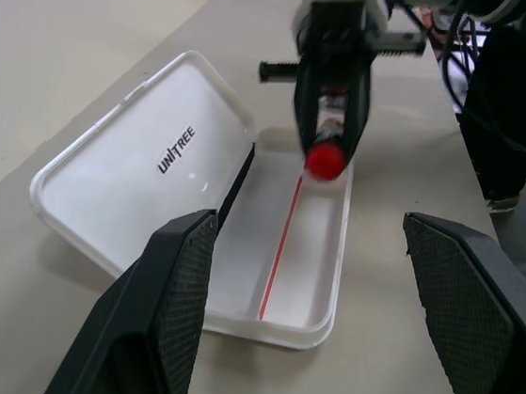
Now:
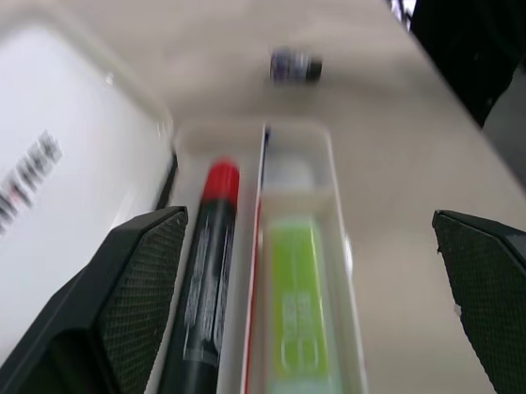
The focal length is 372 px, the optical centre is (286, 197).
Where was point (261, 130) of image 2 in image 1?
hidden
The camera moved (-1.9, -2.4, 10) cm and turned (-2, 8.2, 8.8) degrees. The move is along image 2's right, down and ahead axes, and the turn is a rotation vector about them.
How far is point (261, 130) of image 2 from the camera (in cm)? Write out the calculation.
Match in image 1: hidden, so can't triangulate
Depth by eye ≈ 23.4 cm
